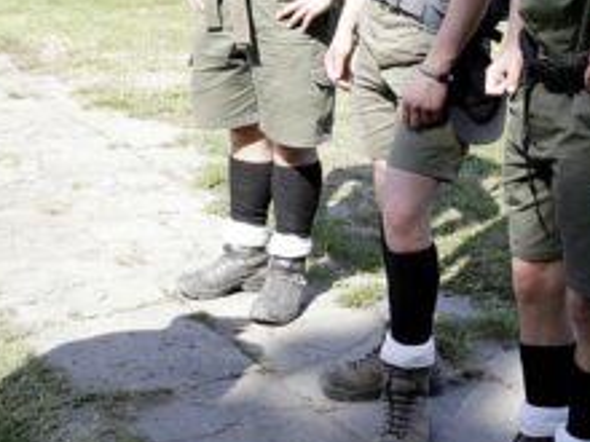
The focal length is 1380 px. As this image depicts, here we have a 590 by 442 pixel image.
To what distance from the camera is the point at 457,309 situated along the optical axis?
5022 millimetres

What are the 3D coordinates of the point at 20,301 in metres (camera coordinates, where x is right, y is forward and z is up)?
(-0.97, 4.95, -0.28)

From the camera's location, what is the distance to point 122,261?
17.8 feet

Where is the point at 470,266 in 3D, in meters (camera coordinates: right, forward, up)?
(0.70, 5.48, -0.18)

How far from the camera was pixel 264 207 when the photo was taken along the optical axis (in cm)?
519

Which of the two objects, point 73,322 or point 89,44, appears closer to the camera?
point 73,322

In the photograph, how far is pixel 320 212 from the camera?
6098 millimetres

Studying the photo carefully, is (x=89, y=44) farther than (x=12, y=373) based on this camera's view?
Yes

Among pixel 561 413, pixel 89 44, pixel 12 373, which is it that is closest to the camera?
pixel 561 413

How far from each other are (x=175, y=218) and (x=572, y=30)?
3.03 meters

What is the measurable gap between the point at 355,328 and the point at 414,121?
1324mm

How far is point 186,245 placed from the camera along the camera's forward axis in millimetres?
5650

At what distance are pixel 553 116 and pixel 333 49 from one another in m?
1.37

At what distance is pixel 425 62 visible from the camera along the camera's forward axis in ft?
12.2

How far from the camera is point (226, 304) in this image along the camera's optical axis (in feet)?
16.5

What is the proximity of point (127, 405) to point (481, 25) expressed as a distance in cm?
152

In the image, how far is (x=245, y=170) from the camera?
5.16m

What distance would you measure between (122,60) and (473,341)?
4.81 metres

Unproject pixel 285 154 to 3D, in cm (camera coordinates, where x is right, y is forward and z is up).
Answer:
(-3, 498, 24)

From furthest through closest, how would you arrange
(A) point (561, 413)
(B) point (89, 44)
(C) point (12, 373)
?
(B) point (89, 44)
(C) point (12, 373)
(A) point (561, 413)

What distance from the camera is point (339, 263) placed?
549cm

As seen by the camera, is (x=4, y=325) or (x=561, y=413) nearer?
(x=561, y=413)

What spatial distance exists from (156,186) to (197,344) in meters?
1.90
